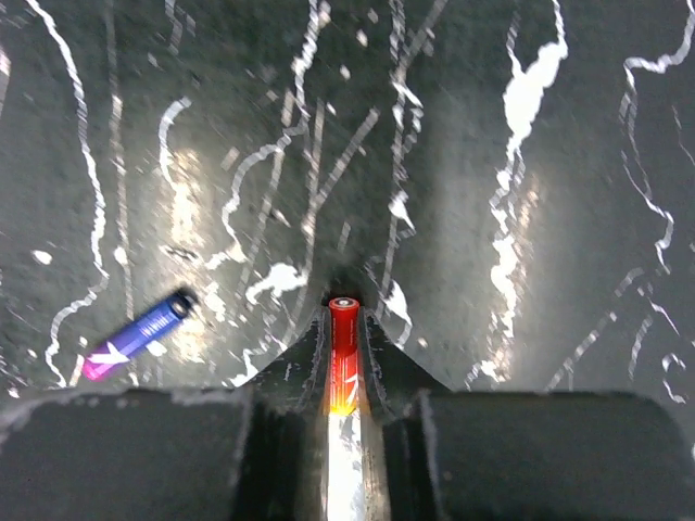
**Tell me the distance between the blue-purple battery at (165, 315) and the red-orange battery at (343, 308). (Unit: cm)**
6.0 cm

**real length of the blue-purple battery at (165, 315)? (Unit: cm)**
4.7 cm

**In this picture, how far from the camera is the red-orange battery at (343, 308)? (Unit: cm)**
14.5 cm

